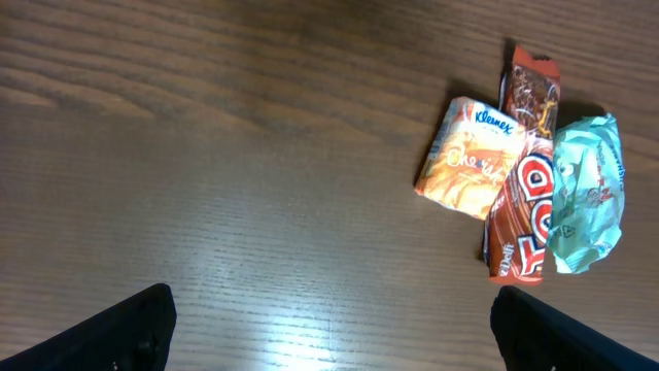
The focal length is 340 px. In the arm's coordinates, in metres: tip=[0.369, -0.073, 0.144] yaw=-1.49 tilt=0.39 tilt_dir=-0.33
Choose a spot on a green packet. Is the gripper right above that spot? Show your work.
Green packet: at (589, 169)
Going straight down, the gripper lands at: (297, 210)
Error right in the picture ≈ 0.206 m
Error up in the picture ≈ 0.032 m
Picture right, in the arm's axes = (cos(yaw), sin(yaw)) = (cos(-1.49), sin(-1.49)) = (0.081, -0.997)
Picture up, in the arm's axes = (-sin(yaw), cos(yaw)) = (0.997, 0.081)
Move = error right * picture right + error up * picture up = 0.206 * (0.081, -0.997) + 0.032 * (0.997, 0.081) = (0.049, -0.203) m
Goal = tip + move = (0.369, -0.073) + (0.049, -0.203) = (0.418, -0.276) m
Distance to move = sqrt(0.049^2 + (-0.203)^2) = 0.209 m
Lined up (within 0.02 m)? 0.209 >= 0.02, so no
